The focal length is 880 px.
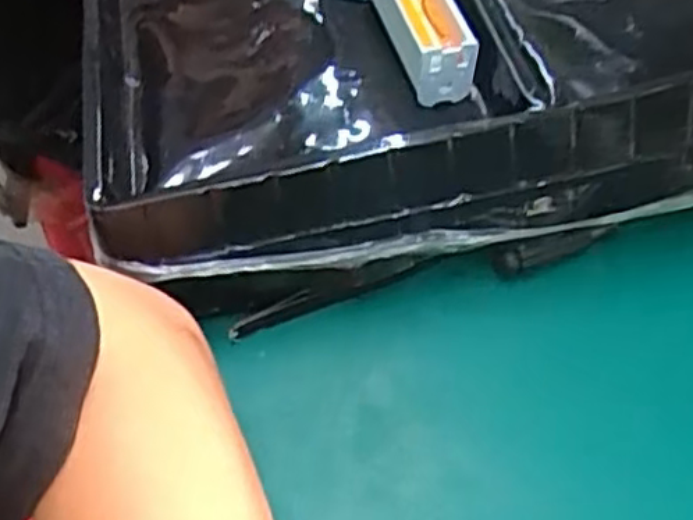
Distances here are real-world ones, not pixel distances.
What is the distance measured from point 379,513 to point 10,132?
69.3 centimetres

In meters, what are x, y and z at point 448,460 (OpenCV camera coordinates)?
(0.040, 0.079, 0.339)

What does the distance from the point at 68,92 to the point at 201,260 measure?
50.6cm

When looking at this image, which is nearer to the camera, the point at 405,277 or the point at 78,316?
the point at 78,316

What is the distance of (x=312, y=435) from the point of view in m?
0.345

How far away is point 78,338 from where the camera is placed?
0.274 m

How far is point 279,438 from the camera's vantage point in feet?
1.133

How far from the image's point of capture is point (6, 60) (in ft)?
2.641

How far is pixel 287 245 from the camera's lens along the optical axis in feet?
1.180

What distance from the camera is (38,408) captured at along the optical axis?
258 millimetres

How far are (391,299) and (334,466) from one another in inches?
3.23

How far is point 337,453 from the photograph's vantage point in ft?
1.114

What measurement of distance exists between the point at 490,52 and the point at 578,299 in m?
0.121

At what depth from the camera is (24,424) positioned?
257 millimetres

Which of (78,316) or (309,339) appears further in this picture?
(309,339)

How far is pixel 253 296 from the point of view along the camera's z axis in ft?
1.241

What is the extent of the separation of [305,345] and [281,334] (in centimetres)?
1.3

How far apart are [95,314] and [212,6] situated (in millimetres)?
262

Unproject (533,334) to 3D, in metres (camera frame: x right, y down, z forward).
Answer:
(0.081, 0.033, 0.376)

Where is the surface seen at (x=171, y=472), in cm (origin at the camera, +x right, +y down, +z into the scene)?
(-5.2, 6.4, 25.8)
